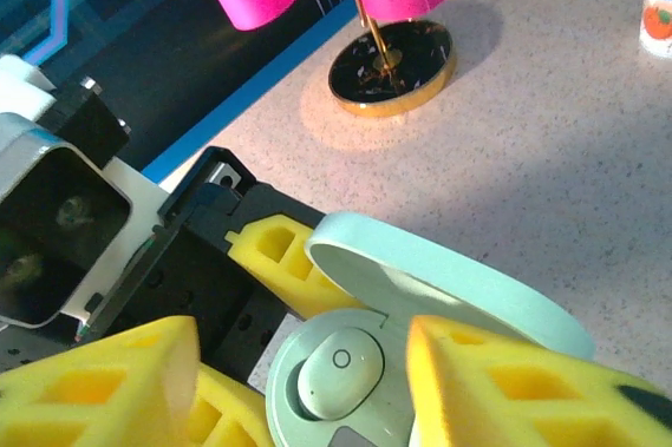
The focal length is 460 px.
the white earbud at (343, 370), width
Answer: 1.5 cm.
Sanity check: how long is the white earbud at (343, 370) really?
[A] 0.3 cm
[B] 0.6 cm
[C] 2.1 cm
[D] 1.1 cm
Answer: C
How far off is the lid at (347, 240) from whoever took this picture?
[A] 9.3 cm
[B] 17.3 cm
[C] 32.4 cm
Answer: A
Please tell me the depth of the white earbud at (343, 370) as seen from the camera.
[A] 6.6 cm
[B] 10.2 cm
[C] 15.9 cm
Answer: B
